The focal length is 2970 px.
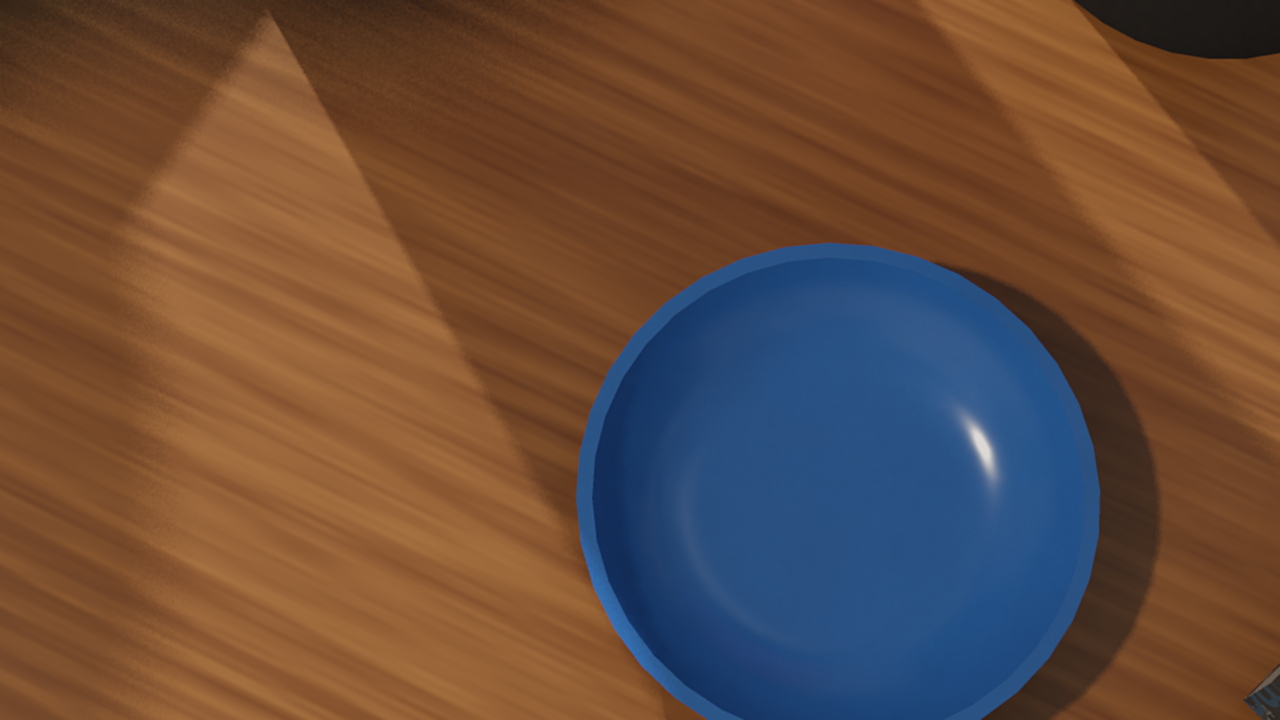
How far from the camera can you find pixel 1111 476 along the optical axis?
1.925ft

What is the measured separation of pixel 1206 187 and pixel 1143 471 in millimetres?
61

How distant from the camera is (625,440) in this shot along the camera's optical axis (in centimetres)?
57.2

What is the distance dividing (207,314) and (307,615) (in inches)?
2.52

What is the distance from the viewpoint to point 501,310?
0.592m

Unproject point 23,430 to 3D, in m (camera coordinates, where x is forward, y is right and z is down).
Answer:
(0.583, -0.121, 0.014)

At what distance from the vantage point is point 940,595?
0.575 metres

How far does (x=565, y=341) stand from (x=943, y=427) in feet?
0.252

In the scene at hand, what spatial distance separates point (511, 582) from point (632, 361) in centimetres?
5.0

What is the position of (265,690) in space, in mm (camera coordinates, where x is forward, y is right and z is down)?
(571, -72, 64)

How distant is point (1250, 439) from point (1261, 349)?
0.019m

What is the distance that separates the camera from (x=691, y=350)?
57.8 cm

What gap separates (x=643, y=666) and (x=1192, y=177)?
15.4 cm

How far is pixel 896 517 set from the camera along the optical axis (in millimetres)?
579

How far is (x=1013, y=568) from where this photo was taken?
22.56 inches

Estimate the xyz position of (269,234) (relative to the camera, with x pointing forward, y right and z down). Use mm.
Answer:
(594, -74, -25)

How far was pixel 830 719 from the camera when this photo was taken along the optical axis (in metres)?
0.560

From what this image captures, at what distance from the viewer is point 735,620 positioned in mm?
573
